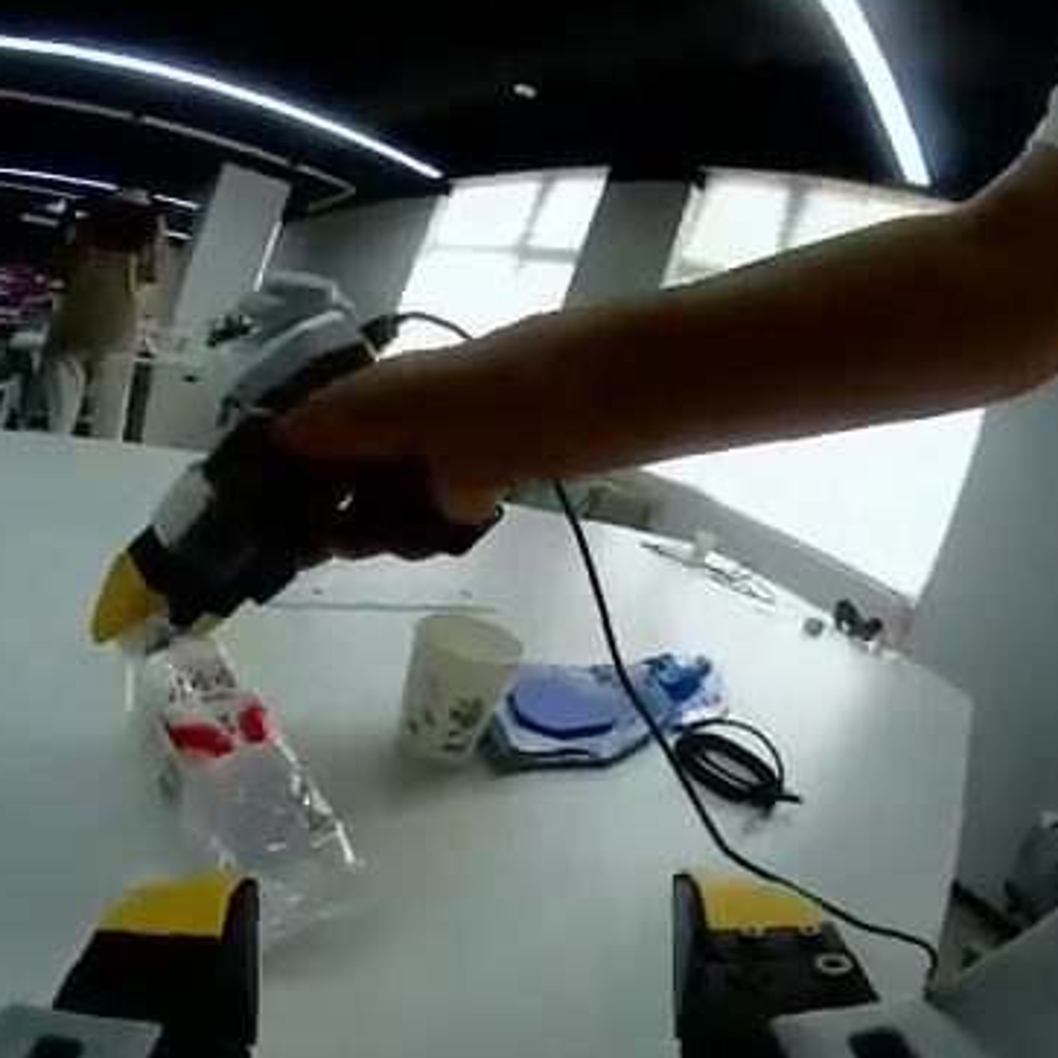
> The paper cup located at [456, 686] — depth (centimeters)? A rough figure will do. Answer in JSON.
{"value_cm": 36}
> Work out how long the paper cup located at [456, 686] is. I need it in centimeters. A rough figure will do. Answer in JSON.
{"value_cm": 10}
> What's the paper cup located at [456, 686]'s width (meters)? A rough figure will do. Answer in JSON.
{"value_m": 0.06}
